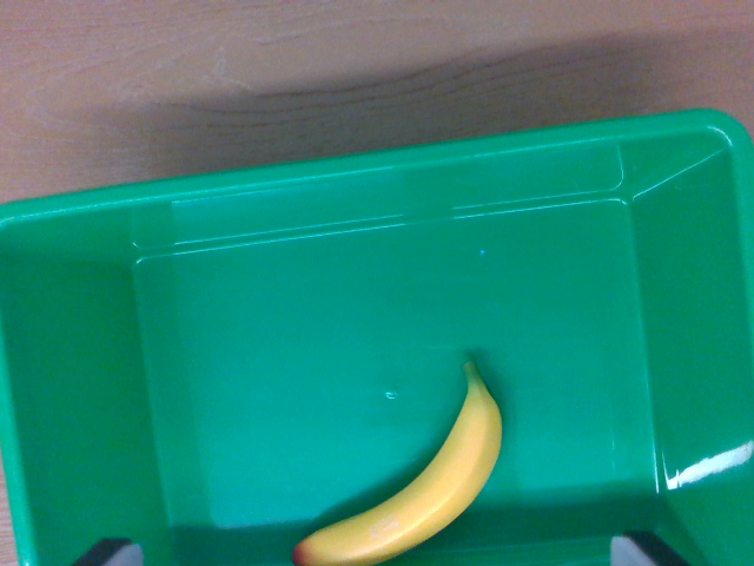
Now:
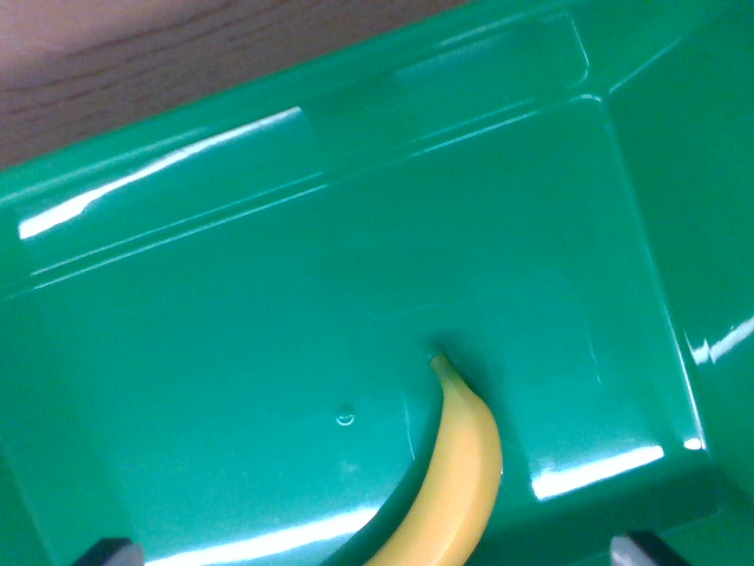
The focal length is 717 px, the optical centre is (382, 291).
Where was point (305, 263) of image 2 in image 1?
[388, 274]
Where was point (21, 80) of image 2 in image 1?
[222, 106]
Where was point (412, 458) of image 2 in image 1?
[434, 433]
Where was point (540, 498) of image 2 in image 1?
[521, 487]
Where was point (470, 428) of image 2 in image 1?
[482, 419]
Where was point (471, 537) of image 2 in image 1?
[465, 497]
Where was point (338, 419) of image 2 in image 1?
[386, 393]
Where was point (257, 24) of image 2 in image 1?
[393, 101]
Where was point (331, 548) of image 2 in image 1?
[359, 488]
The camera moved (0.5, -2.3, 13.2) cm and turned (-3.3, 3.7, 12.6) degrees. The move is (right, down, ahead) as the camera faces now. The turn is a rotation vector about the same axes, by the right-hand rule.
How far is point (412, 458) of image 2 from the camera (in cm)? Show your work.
In image 1: (434, 433)
Lens distortion: small
With the camera's turn undone = (434, 433) rotated by (3.3, -3.7, -12.6) degrees = (413, 381)
Disparity in y = 381 - 458 = -77 px
Pixels from centre = 381 - 291 = 90 px
Depth = (focal length * move down - pixels from centre * move ahead) / disparity = (717 * (-2.3) - 90 * 13.2) / (-77) = (-1649.1 - 1188) / (-77) = -2837.1 / (-77) = 36.8 cm
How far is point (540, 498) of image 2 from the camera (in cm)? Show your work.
In image 1: (521, 487)
Lens distortion: small
With the camera's turn undone = (521, 487) rotated by (3.3, -3.7, -12.6) degrees = (506, 413)
Disparity in y = 413 - 498 = -85 px
Pixels from centre = 413 - 291 = 122 px
Depth = (focal length * move down - pixels from centre * move ahead) / disparity = (717 * (-2.3) - 122 * 13.2) / (-85) = (-1649.1 - 1610.4) / (-85) = -3259.5 / (-85) = 38.3 cm
